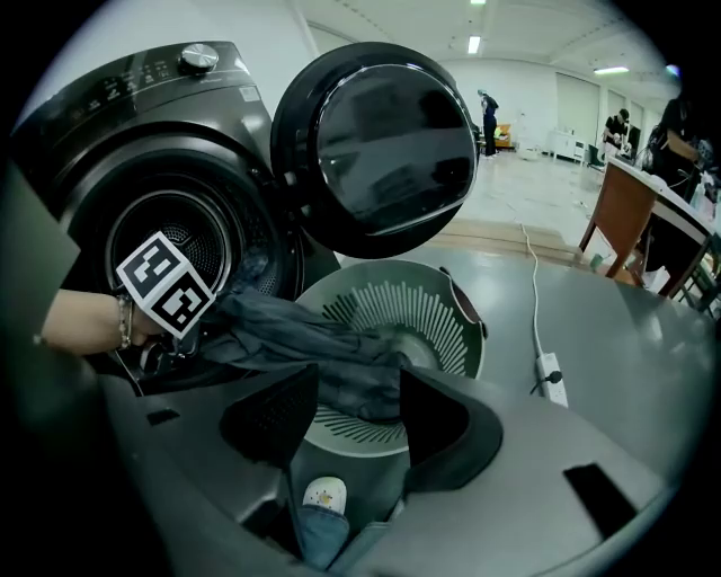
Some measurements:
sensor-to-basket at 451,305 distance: 11.5 inches
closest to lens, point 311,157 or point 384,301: point 311,157
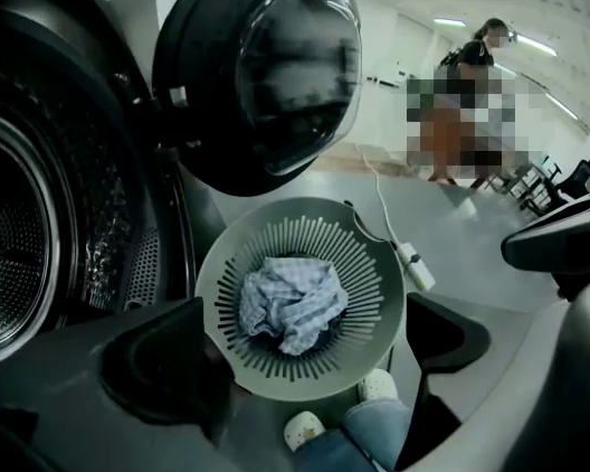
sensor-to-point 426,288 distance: 20.3 inches
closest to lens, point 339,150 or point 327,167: point 327,167
